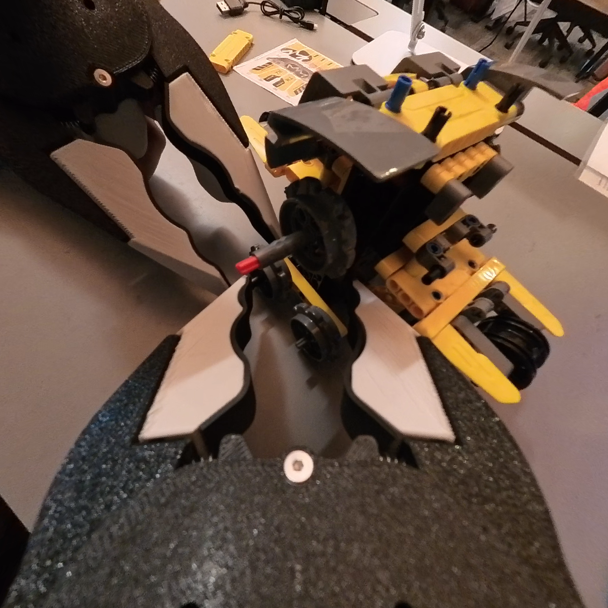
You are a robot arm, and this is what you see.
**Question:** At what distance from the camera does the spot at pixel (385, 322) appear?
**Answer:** 9.9 centimetres

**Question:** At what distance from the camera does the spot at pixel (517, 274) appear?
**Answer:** 23.2 centimetres

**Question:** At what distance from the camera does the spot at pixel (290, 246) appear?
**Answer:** 9.4 centimetres

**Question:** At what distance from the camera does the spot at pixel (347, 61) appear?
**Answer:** 34.9 centimetres

